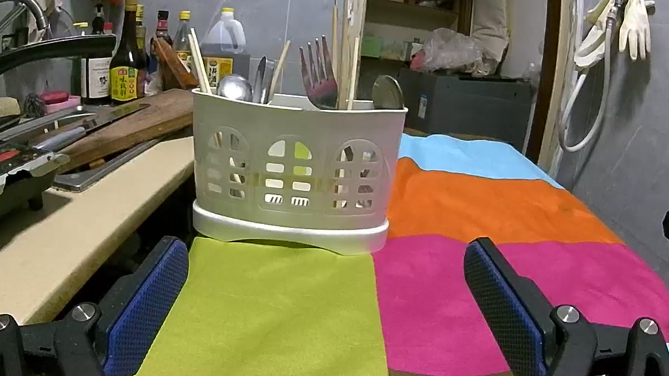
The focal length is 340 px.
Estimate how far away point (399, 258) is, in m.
0.283
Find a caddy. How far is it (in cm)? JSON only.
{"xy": [298, 179], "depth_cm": 27.3}
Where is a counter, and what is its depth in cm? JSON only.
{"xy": [43, 245], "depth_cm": 20.6}
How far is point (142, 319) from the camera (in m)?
0.074
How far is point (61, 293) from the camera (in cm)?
17.3
